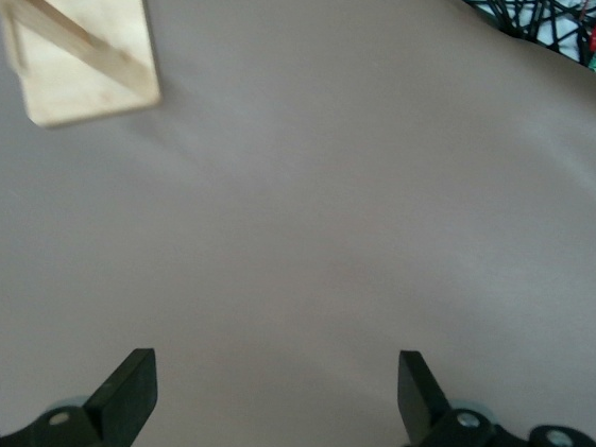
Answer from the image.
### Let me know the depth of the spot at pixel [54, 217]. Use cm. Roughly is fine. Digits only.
51

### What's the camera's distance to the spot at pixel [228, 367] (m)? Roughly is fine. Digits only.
0.51

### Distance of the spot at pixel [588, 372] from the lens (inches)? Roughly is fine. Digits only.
19

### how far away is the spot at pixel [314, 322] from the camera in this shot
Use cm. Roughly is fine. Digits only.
50

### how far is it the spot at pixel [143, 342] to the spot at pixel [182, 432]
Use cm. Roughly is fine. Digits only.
12

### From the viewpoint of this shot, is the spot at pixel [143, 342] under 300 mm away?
No.

